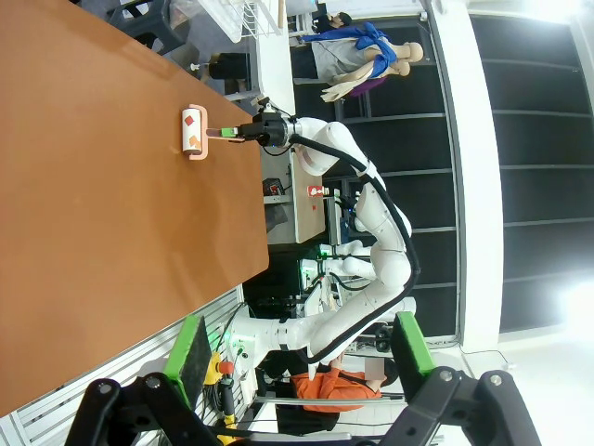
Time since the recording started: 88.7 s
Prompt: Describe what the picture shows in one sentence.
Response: A white robot arm holds a roller with a pink frame over a brown tabletop in a lab, with mannequins and a person in the background.

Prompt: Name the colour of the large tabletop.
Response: Orange-brown

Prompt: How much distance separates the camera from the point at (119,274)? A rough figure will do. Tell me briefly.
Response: Depth: 0.51 m.

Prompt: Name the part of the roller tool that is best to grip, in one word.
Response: Handle

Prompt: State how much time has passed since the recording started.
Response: 88.7 seconds

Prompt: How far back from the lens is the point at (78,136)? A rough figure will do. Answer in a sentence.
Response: It's roughly 0.42 m from the lens.

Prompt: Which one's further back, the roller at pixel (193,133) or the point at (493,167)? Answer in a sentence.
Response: The point at (493,167), it's more distant.

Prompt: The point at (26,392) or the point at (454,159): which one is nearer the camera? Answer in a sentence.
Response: The nearer one is the point at (26,392).

